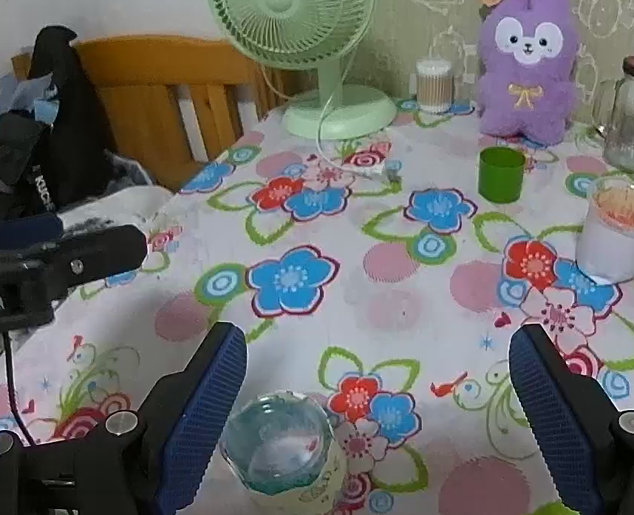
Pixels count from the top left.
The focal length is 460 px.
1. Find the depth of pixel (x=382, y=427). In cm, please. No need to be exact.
Approximately 30 centimeters.
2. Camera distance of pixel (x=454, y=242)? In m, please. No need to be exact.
Around 0.43 meters.
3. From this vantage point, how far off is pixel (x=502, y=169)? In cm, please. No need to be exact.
It's 44 centimeters away.
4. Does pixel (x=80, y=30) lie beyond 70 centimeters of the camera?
yep
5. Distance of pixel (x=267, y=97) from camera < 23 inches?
nope
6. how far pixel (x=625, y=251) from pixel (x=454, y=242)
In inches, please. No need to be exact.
7 inches
